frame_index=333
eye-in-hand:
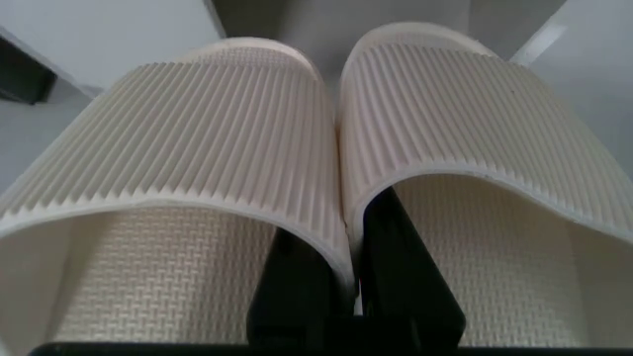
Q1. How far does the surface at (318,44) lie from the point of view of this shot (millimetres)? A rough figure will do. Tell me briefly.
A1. It's 481 millimetres away.

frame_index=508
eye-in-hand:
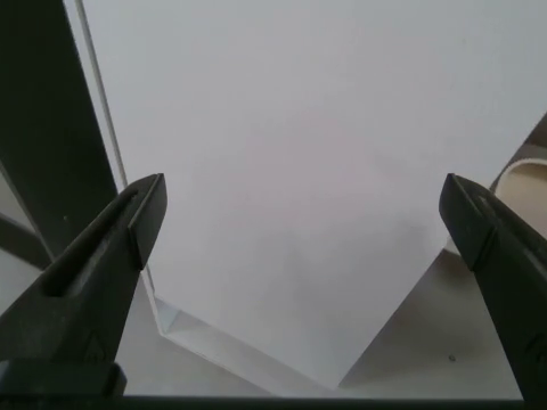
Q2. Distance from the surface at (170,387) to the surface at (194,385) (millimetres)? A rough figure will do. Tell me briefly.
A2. Straight line: 37 millimetres.

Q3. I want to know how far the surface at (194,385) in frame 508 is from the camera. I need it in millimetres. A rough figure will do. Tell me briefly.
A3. 578 millimetres.

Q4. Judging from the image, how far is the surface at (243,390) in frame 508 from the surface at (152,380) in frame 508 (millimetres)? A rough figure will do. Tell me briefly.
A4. Looks like 142 millimetres.

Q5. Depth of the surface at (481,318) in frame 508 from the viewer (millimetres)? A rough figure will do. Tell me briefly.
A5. The depth is 532 millimetres.

